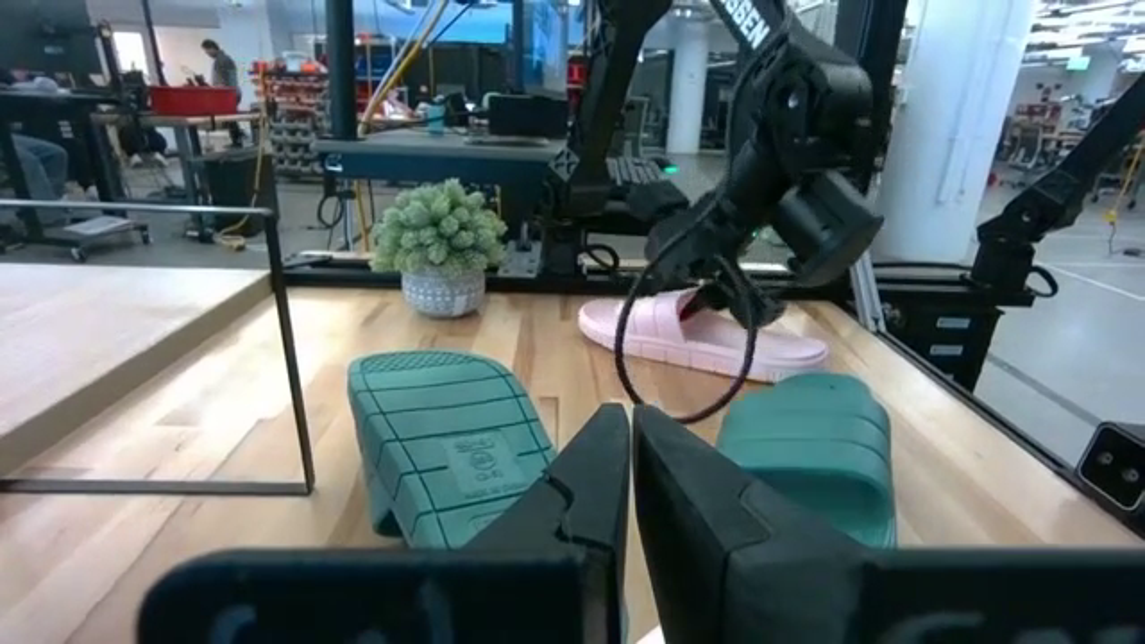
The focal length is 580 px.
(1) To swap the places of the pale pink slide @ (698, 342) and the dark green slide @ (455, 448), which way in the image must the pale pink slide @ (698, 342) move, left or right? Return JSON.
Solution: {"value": "left"}
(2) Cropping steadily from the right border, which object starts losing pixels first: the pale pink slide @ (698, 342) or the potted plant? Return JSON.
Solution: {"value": "the pale pink slide"}
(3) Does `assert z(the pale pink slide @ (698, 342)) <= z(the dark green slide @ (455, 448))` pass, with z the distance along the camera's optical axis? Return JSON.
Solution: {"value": "no"}
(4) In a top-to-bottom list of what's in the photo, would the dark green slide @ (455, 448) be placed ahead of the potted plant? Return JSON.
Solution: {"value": "no"}
